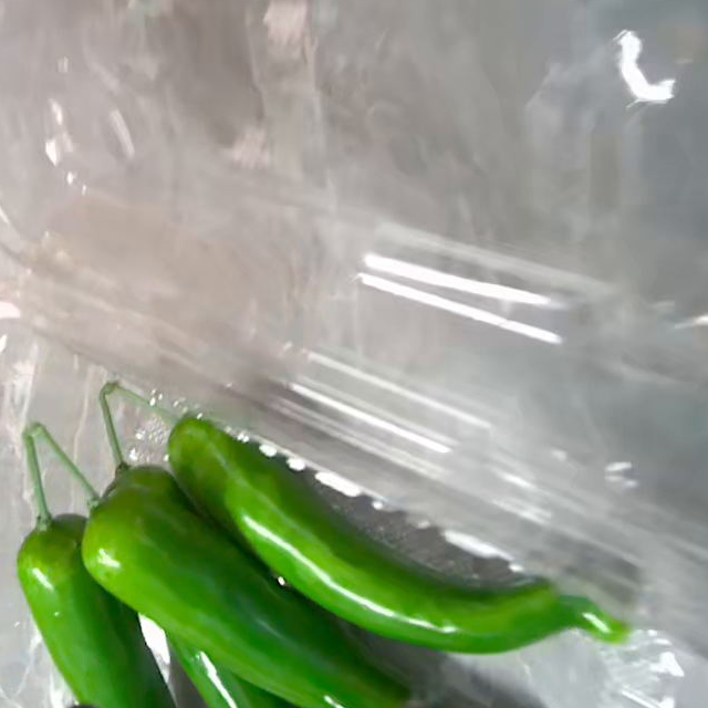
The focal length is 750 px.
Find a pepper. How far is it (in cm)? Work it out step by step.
Position in the image: (249, 491)
Endpoints: (173, 471), (534, 642)
Apparent size = √((534 − 173)² + (642 − 471)²) = 399 px
Real size ≈ 8.5 cm
Distance = focal length × real size / apparent size = 750 × 8.5 / 399 = 16.0 cm
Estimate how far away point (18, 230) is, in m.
0.250
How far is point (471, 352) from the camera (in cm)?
17.1
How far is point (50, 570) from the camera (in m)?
0.171
